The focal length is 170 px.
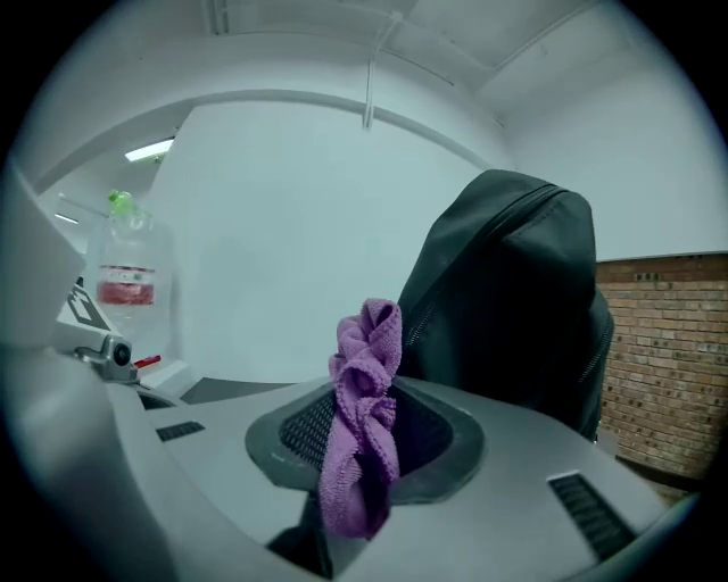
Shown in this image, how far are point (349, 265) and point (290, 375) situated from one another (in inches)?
19.68

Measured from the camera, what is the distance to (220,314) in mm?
516

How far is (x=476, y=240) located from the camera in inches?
4.03

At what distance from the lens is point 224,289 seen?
1.713 ft

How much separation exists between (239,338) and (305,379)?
300 mm

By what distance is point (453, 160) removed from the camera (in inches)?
35.00

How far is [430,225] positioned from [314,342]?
2.525 ft

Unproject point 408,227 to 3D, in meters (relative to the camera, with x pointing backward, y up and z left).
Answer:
(-0.768, 0.304, -0.190)

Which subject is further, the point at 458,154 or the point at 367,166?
the point at 458,154

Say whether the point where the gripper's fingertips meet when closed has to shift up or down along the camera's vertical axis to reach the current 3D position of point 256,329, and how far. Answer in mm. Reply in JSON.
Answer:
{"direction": "down", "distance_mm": 83}

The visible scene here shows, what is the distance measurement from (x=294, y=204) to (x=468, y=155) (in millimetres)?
1201

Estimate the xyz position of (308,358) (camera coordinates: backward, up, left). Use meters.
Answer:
(-0.627, -0.260, 0.233)

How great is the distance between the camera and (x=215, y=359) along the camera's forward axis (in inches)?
19.85

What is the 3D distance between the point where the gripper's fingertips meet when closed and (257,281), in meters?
0.614

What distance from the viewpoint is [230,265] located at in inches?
20.78

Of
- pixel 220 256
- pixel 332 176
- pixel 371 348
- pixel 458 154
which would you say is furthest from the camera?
pixel 458 154

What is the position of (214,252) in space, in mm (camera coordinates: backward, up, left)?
(-505, 147, 575)

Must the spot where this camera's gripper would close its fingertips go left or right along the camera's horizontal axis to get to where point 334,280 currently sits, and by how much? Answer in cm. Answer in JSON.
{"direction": "left", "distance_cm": 12.4}

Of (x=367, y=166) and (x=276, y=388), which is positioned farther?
(x=367, y=166)

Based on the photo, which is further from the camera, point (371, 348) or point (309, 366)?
point (309, 366)

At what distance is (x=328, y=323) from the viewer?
652mm

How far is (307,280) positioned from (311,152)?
1.878ft

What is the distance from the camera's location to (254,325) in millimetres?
560

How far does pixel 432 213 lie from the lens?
0.817m

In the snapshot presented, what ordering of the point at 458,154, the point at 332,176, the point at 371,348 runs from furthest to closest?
the point at 458,154 → the point at 332,176 → the point at 371,348

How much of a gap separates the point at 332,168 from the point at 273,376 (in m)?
0.901

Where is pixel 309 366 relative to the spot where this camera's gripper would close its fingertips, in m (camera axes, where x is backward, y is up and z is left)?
(-0.521, -0.241, 0.224)
